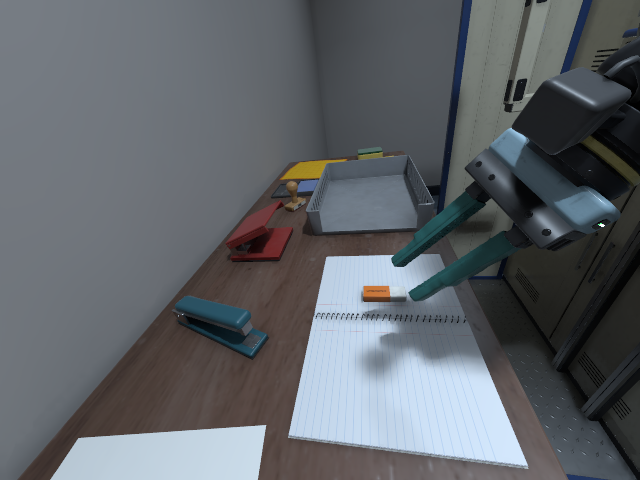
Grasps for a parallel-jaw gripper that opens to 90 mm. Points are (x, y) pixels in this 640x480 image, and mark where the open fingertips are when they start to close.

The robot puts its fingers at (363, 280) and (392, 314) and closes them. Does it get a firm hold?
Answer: Yes

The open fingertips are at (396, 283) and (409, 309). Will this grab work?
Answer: Yes

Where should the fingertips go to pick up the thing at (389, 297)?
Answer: [[358, 301], [410, 289]]

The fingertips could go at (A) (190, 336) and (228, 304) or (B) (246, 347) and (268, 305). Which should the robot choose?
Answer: A

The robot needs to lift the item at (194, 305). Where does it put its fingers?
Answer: [[200, 342], [233, 303]]

